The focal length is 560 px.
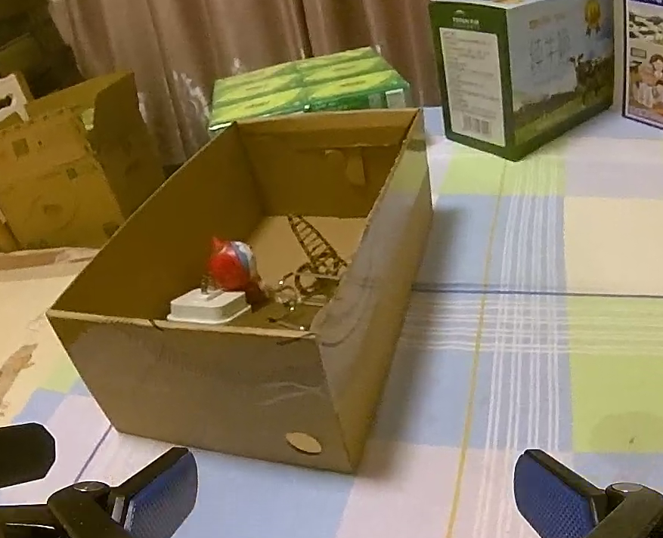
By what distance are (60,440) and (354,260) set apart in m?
0.31

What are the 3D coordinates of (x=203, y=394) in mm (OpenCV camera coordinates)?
(-84, 80, 356)

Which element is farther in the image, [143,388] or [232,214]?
[232,214]

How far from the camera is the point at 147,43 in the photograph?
1.78 metres

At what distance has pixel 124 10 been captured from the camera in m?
1.72

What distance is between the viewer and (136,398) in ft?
1.27

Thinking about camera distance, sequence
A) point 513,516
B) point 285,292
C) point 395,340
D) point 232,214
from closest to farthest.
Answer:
1. point 513,516
2. point 395,340
3. point 285,292
4. point 232,214

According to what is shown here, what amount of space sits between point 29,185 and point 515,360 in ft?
4.31

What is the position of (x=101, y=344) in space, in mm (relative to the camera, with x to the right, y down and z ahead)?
(-157, 49, 362)

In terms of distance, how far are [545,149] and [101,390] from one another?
1.984 feet

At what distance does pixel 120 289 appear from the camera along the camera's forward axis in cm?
44.8

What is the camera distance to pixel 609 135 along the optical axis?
71.4 centimetres

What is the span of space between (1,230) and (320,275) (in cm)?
126.8

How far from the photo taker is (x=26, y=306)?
3.876 feet

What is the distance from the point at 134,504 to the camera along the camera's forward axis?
0.293 feet

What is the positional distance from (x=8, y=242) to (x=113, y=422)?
1261mm

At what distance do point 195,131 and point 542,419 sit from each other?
182.6 cm

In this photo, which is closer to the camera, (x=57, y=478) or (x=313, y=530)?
(x=313, y=530)

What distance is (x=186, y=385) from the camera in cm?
35.7

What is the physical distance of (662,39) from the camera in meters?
0.63

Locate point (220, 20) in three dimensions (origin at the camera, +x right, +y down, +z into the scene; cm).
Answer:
(-36.1, -80.5, 168.2)

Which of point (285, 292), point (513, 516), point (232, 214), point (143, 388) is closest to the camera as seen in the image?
point (513, 516)

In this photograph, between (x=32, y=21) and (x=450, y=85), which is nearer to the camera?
(x=450, y=85)
